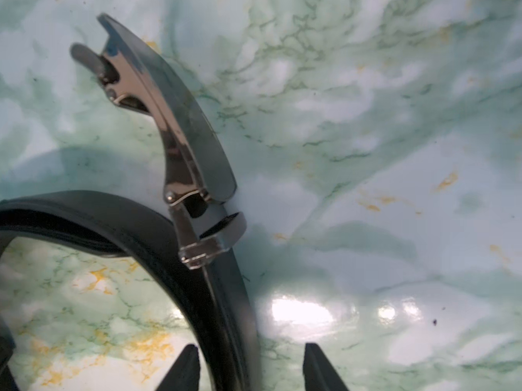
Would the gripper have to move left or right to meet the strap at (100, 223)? left
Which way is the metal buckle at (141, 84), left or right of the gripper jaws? left
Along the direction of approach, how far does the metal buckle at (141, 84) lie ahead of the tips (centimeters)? 3.4 centimeters
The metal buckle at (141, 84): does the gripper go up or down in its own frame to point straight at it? up
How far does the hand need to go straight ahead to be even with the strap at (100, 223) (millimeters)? 31 millimeters
